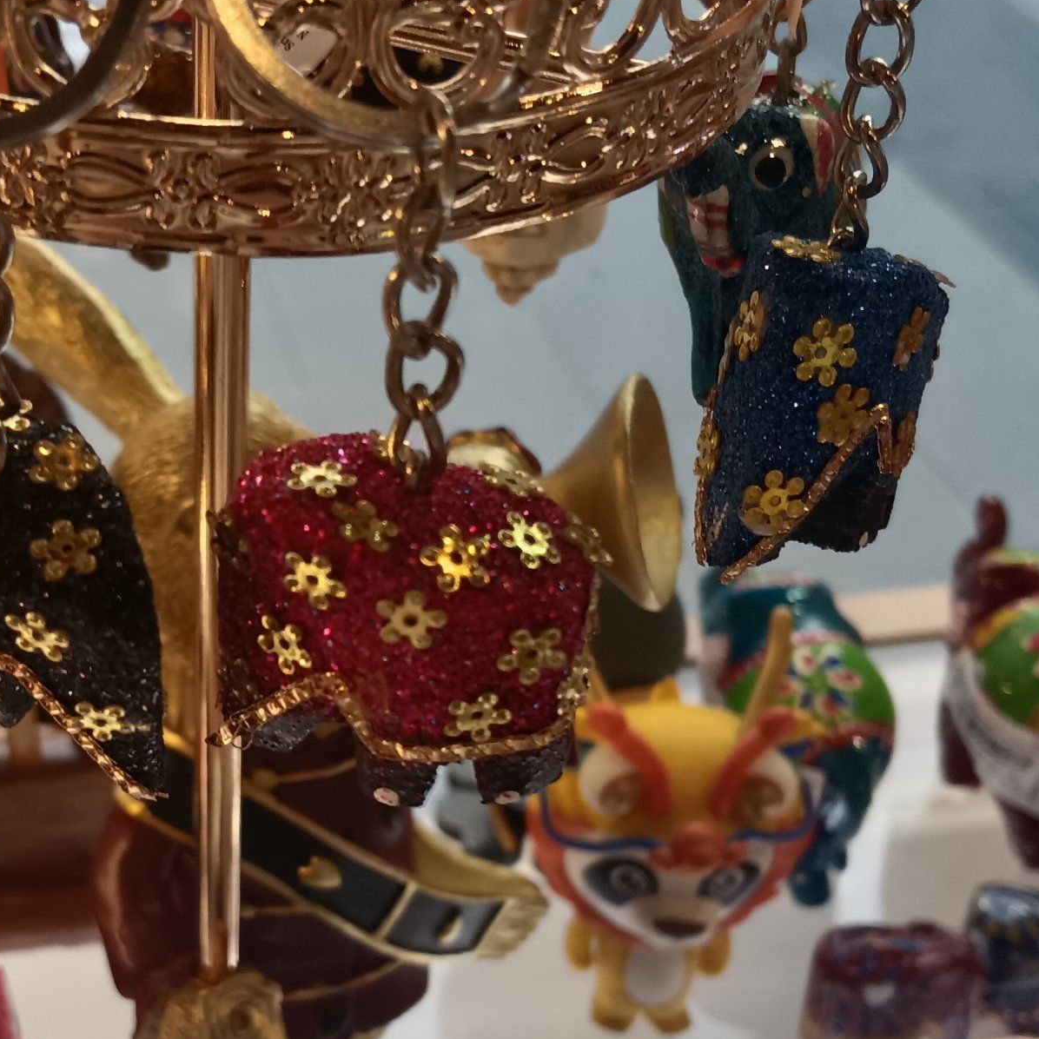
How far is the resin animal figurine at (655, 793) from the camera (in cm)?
39.6
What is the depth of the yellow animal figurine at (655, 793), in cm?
38.6
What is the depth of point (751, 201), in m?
0.240
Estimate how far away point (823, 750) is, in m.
0.441
